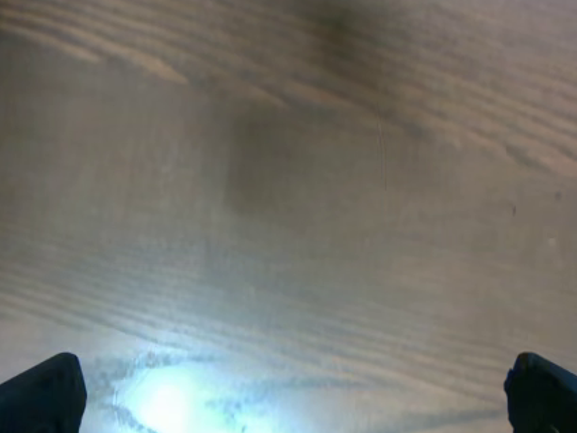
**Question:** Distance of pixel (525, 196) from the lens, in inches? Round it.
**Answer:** ~13 in

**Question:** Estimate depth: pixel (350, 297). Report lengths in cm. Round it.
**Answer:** ~31 cm

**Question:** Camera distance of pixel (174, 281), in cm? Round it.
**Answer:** ~30 cm

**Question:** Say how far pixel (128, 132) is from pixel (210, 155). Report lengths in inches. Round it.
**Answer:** ~2 in

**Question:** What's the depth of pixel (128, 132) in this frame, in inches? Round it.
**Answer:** ~12 in

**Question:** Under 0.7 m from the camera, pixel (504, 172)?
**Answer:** yes

